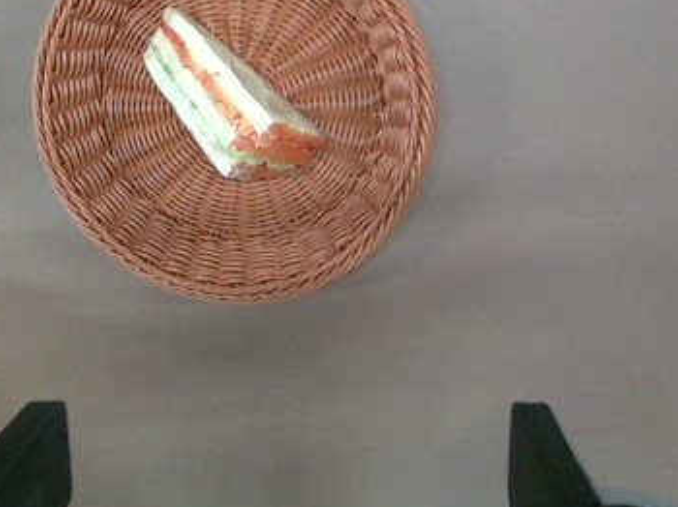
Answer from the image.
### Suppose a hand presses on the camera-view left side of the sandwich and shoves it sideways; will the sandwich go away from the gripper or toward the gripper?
toward the gripper

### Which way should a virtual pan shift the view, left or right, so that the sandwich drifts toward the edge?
right

